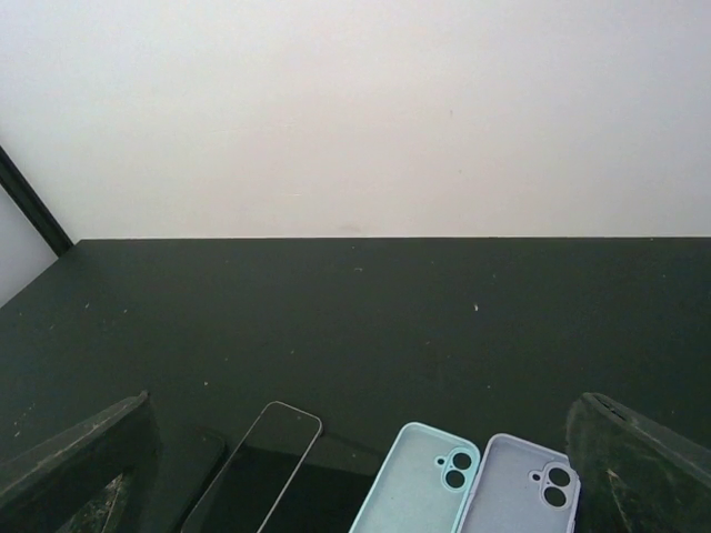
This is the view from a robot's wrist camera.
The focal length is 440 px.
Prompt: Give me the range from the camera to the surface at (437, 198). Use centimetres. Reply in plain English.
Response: I'd say 61.2 cm.

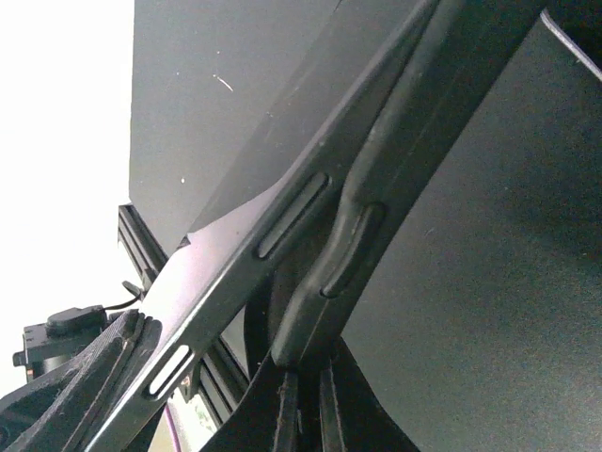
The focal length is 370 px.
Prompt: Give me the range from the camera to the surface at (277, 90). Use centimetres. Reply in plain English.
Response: I'd say 24.2 cm.

